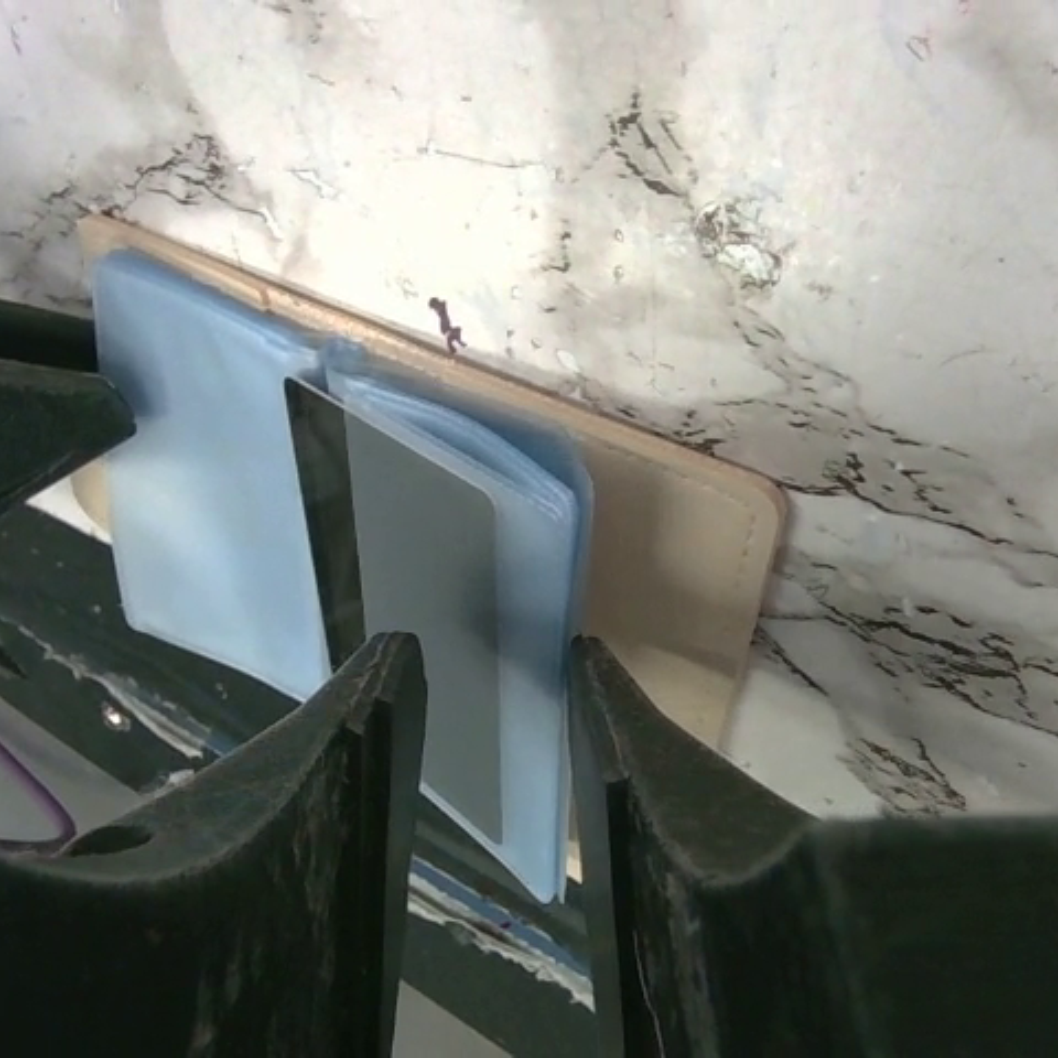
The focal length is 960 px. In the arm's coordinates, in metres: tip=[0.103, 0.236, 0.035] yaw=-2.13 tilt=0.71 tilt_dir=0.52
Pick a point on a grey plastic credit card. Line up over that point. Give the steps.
Grey plastic credit card: at (422, 530)
Where the gripper would land: (524, 629)
Offset right in the image ~ -0.022 m
Offset up in the image ~ 0.010 m
Image right, in the arm's axes = (cos(yaw), sin(yaw)) = (cos(-2.13), sin(-2.13)) = (-0.531, -0.848)
Image up, in the arm's axes = (-sin(yaw), cos(yaw)) = (0.848, -0.531)
Move = offset right * image right + offset up * image up = -0.022 * (-0.531, -0.848) + 0.010 * (0.848, -0.531) = (0.020, 0.013) m
Goal = tip + move = (0.103, 0.236) + (0.020, 0.013) = (0.123, 0.249) m
Length of the move = sqrt(0.020**2 + 0.013**2) = 0.024 m
Lined up before moving (within 0.02 m)? 0.024 >= 0.02, so no
